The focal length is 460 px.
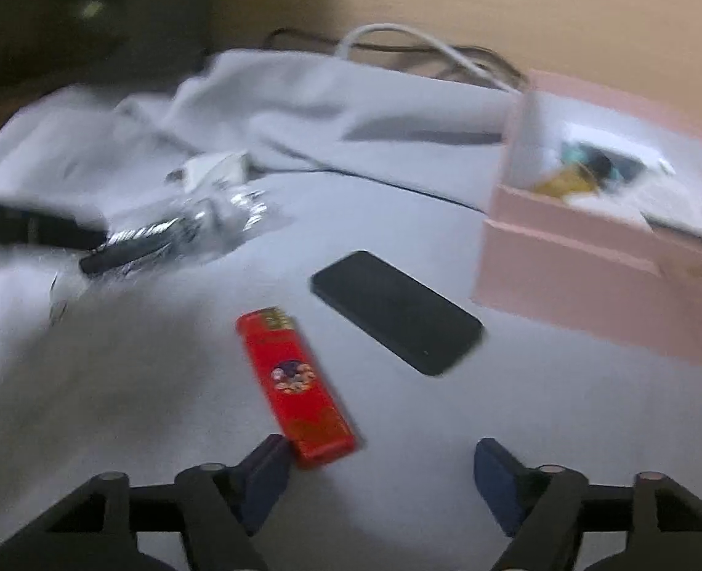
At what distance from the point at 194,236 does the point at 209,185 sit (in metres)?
0.059

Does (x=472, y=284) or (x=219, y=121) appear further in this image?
(x=219, y=121)

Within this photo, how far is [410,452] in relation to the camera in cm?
16.1

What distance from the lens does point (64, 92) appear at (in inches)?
14.76

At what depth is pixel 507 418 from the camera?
170 mm

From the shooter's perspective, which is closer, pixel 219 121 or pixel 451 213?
pixel 451 213

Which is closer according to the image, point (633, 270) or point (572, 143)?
point (633, 270)

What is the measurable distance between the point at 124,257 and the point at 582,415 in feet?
0.839

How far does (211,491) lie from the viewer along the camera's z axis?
0.081 metres

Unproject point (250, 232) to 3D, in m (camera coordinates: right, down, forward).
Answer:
(-0.061, -0.033, 0.275)

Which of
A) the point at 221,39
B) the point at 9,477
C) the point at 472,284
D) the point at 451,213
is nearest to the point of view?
the point at 9,477

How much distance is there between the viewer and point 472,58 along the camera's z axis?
377mm

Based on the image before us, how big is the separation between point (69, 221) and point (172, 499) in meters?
0.106

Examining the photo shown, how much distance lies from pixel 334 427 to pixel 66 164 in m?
0.325

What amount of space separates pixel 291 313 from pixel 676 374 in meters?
0.194

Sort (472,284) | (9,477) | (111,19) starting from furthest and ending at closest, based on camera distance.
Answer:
1. (111,19)
2. (472,284)
3. (9,477)

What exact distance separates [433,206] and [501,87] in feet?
0.545

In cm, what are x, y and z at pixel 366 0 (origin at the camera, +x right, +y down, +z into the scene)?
(1.1, -27.7, 38.2)

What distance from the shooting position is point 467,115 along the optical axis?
33.8 cm

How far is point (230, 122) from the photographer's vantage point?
353mm

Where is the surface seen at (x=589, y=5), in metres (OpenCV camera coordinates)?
(0.196, -0.251, 0.303)

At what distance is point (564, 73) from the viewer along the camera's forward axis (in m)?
0.351

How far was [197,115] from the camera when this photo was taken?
34.5 centimetres
